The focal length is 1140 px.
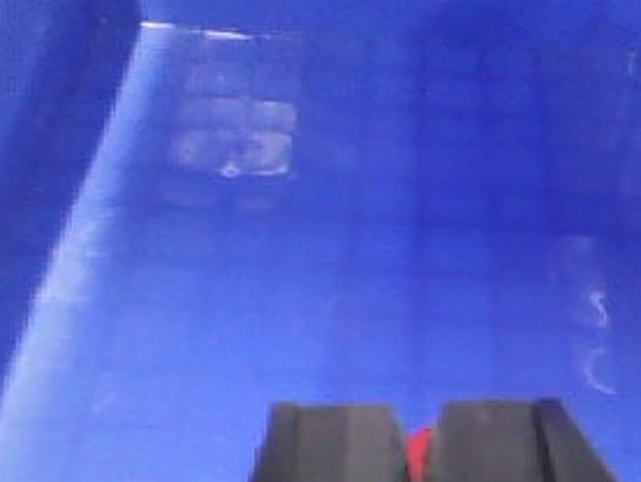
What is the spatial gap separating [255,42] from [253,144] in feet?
0.297

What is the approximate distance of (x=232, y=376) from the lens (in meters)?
0.454

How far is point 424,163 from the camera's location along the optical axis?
55.6 cm

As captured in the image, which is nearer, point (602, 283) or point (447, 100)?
point (602, 283)

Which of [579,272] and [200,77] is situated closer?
[579,272]

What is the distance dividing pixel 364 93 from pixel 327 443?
0.504 meters

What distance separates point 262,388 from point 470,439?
35.1 centimetres

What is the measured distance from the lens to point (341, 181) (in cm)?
54.6

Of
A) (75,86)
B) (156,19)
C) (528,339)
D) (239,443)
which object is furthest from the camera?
(156,19)

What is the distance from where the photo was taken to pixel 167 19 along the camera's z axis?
2.097 feet

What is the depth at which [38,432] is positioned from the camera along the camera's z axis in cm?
43.3

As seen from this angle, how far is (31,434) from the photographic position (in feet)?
1.419

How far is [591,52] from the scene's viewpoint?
630 mm

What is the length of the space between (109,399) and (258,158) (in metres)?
0.158

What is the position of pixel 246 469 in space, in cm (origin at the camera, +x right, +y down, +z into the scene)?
(-2.6, 8.2, 42.1)

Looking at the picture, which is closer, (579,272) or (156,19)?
(579,272)

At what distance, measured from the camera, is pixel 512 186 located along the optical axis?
54.4 centimetres

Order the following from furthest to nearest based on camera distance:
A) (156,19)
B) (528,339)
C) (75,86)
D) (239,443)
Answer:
(156,19), (75,86), (528,339), (239,443)

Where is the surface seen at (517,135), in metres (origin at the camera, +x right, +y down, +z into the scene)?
(0.100, -0.054, 0.573)

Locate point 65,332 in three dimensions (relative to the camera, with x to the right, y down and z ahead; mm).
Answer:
(-101, 36, 470)

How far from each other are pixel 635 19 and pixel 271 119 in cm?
21.0

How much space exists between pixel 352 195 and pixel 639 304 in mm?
141

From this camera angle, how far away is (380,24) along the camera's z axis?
2.068ft
